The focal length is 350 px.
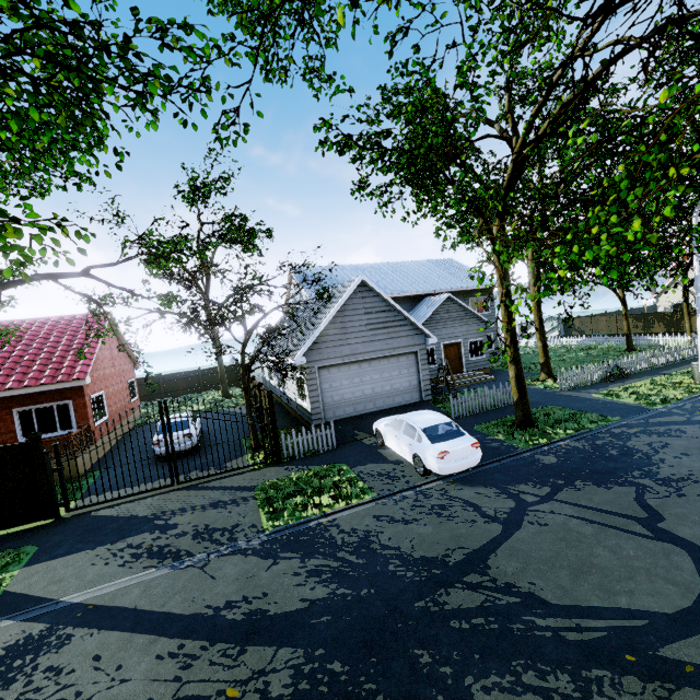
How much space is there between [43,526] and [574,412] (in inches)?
729

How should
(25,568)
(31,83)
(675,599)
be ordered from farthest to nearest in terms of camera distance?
(25,568) > (675,599) > (31,83)

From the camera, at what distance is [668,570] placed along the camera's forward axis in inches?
229

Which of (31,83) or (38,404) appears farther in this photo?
(38,404)

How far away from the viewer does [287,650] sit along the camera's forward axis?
5.22 metres

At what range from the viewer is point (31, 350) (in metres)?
15.9

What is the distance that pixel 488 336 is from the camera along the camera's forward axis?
2834 cm

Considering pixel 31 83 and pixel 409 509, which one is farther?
pixel 409 509

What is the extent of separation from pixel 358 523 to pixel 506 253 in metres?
6.79

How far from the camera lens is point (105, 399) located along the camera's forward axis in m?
17.7

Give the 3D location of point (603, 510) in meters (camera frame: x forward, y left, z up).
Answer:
(7.64, -5.53, -3.50)

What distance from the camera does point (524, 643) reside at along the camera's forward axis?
16.0 ft

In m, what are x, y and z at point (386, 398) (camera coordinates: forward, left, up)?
(16.34, -1.71, -2.27)

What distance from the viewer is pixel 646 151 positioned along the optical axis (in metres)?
4.30

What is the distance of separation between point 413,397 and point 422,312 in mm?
8264

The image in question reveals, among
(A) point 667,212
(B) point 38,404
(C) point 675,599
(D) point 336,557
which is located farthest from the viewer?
(B) point 38,404

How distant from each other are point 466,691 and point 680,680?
8.25 ft

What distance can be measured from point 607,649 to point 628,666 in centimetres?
26

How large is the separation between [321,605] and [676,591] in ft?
18.4

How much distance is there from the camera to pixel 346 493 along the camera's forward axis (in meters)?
9.90

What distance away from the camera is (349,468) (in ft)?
37.6

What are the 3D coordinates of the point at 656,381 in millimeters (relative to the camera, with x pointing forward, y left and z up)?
(17234, -15107, -1535)

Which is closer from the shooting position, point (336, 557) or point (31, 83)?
point (31, 83)
